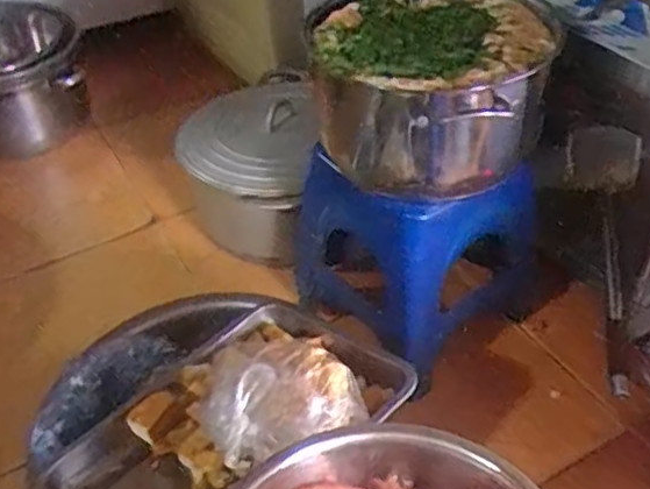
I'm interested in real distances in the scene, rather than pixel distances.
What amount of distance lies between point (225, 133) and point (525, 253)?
0.565 m

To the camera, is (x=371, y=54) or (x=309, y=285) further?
(x=309, y=285)

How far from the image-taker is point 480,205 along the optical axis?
0.965 metres

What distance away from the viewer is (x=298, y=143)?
140.0 centimetres

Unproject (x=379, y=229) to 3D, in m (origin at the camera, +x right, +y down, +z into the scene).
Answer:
(0.076, -0.020, 1.023)

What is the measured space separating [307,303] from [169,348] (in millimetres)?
263

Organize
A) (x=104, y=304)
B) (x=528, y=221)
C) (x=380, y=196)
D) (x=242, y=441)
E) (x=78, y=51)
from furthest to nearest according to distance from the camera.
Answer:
(x=78, y=51), (x=104, y=304), (x=528, y=221), (x=380, y=196), (x=242, y=441)

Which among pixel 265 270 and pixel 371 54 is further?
pixel 265 270

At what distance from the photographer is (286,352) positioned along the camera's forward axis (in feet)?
2.886

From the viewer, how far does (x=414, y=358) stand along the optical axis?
1.033 meters

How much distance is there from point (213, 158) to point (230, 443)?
2.169 ft

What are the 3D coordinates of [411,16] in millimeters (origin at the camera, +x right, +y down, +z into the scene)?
(112, -296, 954)

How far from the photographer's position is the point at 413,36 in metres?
0.928

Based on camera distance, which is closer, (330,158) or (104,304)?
(330,158)

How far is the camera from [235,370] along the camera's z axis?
84.3cm

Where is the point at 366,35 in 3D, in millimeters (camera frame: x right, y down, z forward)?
(53, -264, 932)

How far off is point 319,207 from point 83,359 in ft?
1.287

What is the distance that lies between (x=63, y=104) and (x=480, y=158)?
4.236 ft

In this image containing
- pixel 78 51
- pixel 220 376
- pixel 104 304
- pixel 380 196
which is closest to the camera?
pixel 220 376

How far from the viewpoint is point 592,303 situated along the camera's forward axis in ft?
3.907

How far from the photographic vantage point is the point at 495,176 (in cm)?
94.8

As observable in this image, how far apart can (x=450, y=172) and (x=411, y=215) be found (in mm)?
77

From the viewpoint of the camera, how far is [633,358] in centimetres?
103.0
